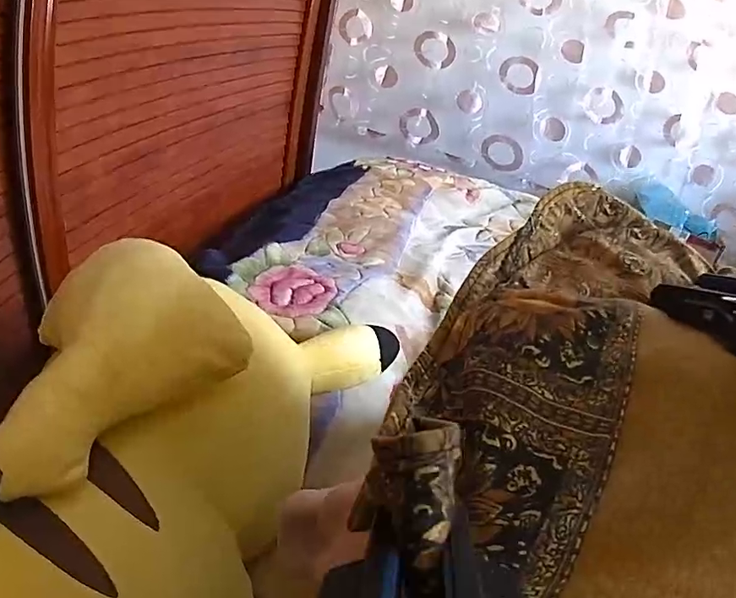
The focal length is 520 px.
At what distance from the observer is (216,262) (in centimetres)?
65.8

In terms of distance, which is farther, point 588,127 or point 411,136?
point 411,136

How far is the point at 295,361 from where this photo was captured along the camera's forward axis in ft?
1.204

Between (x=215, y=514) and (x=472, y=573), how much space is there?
228mm

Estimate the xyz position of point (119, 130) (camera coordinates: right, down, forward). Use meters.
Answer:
(-0.290, -0.208, 0.546)

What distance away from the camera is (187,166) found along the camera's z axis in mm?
715

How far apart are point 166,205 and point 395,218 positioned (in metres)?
0.390

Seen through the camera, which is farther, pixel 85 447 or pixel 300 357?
pixel 300 357

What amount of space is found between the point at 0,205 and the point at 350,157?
5.465 feet

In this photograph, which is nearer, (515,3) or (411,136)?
(515,3)

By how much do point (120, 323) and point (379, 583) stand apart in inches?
9.33

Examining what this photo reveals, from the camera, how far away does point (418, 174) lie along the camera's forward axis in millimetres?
1148

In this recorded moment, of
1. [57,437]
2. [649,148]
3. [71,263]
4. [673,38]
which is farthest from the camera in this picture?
[649,148]

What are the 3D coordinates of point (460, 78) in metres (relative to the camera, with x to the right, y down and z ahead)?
(0.302, -0.794, 1.734)

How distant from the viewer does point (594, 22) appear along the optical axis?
148.4 centimetres

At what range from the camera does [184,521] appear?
25.2 cm

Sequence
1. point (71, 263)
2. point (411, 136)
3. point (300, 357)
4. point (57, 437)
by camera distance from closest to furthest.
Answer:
point (57, 437) → point (300, 357) → point (71, 263) → point (411, 136)

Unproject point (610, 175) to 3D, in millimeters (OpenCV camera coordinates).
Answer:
(845, -476, 1708)

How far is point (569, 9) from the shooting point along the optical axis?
149.3 cm

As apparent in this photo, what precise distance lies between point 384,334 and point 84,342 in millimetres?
343

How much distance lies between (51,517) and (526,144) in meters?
1.833

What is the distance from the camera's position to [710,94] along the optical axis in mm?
1446

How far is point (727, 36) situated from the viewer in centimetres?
132.5
